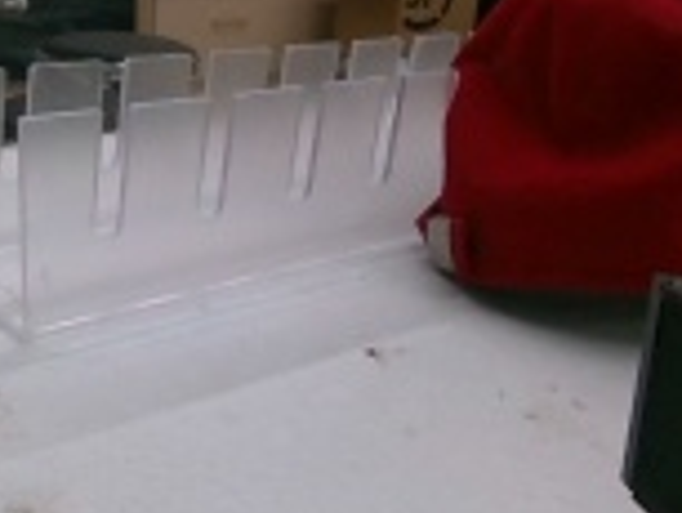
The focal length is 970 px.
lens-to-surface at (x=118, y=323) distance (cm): 32.2
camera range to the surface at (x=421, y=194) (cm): 40.1
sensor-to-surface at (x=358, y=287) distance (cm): 38.3
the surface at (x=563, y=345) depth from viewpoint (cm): 35.7
